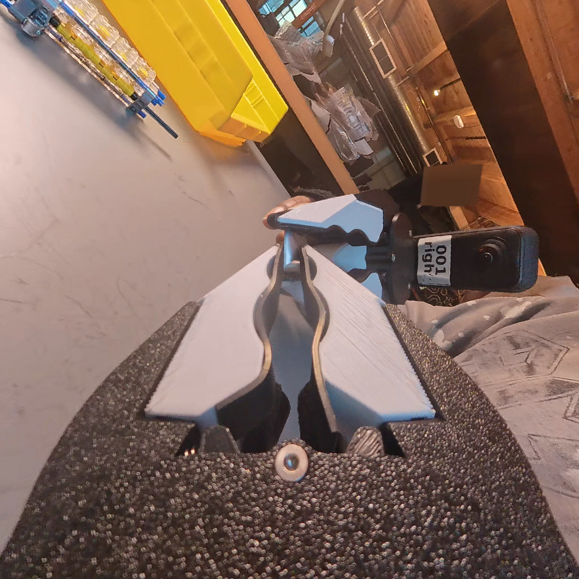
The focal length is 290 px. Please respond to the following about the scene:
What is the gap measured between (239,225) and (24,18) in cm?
22.4

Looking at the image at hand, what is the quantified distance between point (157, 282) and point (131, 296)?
2.4cm

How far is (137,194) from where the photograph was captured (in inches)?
8.59

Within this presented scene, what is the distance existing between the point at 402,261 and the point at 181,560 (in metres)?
0.22

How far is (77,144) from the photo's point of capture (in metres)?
0.19

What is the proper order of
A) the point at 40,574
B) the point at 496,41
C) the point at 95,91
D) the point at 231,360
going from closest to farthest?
1. the point at 40,574
2. the point at 231,360
3. the point at 95,91
4. the point at 496,41

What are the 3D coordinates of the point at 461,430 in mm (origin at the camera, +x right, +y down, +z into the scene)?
(37, 30, 62)

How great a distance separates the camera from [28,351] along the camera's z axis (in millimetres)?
117

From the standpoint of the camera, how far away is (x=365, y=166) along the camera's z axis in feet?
2.84

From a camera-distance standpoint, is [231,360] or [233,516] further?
[231,360]

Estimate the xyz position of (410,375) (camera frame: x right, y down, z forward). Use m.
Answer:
(0.031, 0.021, 0.073)

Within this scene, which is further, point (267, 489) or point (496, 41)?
point (496, 41)

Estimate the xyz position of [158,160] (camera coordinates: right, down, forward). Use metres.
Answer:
(-0.121, -0.121, 0.268)

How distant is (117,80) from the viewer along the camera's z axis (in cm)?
23.9

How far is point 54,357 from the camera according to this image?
0.12 m

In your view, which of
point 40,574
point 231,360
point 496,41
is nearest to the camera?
point 40,574

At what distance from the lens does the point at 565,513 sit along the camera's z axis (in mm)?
188

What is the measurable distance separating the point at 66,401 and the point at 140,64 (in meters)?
0.26

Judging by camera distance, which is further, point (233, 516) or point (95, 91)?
point (95, 91)

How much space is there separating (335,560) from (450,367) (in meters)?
0.05

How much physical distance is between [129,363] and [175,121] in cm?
35.7

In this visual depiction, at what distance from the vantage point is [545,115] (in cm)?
304.2

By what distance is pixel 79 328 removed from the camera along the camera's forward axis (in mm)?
137
